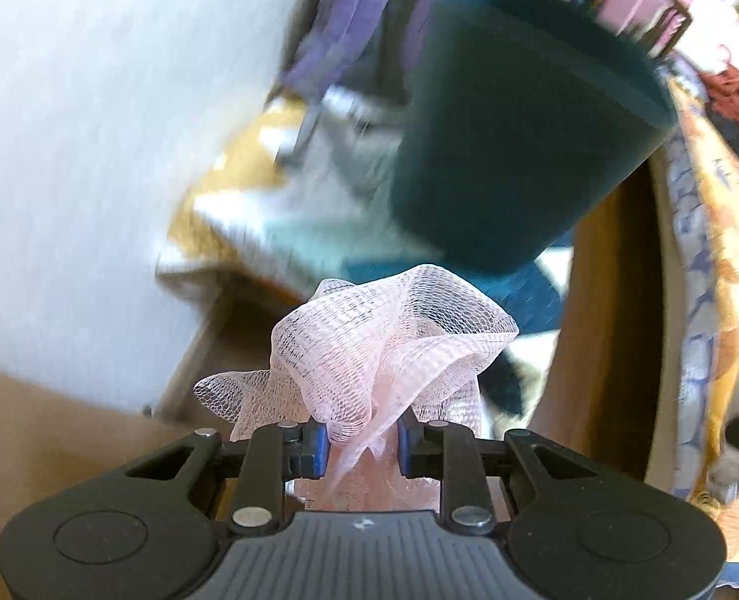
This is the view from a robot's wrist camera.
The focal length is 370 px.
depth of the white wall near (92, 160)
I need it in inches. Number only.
10.3

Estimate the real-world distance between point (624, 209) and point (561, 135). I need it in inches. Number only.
45.5

